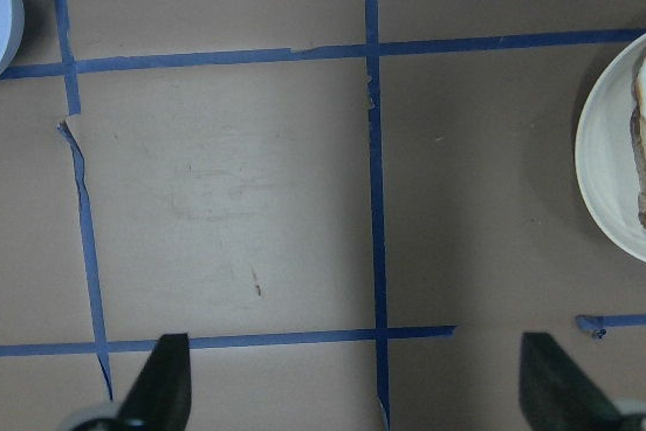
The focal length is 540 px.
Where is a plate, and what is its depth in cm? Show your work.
Location: (605, 164)
Endpoints: (627, 47), (627, 251)
Size in pixels = 251 - 47 = 204 px
Actual size ≈ 15.7 cm
Depth = focal length × actual size / size in pixels = 540 × 15.7 / 204 = 41.6 cm
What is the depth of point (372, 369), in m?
0.47
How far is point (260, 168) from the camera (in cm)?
44.1
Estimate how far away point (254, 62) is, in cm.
42.8
